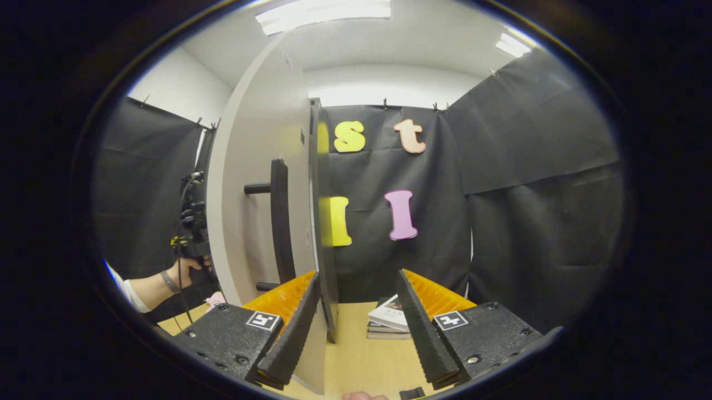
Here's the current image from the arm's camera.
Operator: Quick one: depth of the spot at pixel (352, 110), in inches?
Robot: It's roughly 41.6in from the lens.
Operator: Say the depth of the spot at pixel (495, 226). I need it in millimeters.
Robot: Estimated at 711mm.
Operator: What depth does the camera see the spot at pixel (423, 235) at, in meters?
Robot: It's about 0.919m away.
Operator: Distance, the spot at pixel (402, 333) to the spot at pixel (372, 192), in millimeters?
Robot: Around 784mm, point to point.
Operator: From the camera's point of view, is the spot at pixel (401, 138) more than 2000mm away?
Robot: No.
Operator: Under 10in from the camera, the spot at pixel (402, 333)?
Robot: No.
